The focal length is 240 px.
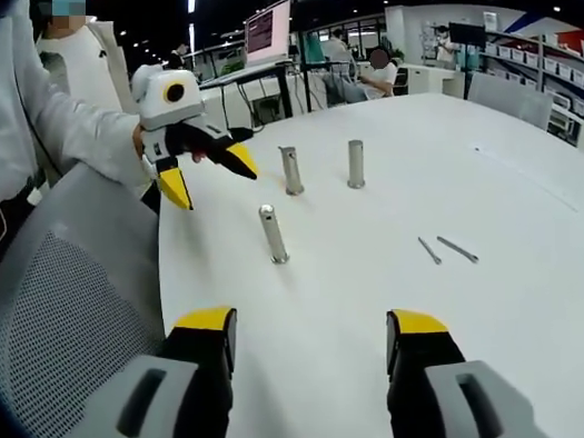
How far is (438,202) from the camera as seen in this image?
259mm

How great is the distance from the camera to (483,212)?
0.747ft

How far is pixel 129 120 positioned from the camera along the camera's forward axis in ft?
0.838

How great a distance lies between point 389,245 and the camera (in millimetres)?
223

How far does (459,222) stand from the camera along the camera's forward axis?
0.225 meters

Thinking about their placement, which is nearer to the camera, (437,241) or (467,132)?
(437,241)

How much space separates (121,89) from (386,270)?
747 mm

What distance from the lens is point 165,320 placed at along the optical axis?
18.9cm

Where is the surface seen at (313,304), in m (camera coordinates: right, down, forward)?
(0.017, 0.071, 0.188)

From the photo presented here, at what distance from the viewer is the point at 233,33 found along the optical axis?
4.036 m

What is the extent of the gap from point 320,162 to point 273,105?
8.002 ft

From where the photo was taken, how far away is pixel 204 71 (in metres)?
4.209

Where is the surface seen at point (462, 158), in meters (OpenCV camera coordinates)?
(0.311, -0.109, 0.340)

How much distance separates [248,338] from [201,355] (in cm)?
10.9

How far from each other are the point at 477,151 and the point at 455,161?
0.098m

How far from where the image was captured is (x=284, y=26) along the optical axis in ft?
1.938

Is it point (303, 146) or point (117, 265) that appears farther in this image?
point (303, 146)

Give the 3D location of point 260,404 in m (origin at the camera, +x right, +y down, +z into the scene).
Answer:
(-0.023, 0.129, 0.125)

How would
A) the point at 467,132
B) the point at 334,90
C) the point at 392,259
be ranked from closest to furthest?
the point at 392,259 → the point at 467,132 → the point at 334,90

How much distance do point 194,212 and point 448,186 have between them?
37.6 centimetres

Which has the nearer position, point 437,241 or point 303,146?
point 437,241

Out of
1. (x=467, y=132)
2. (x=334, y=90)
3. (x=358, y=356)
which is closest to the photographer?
(x=358, y=356)

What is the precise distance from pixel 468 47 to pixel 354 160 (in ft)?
15.385
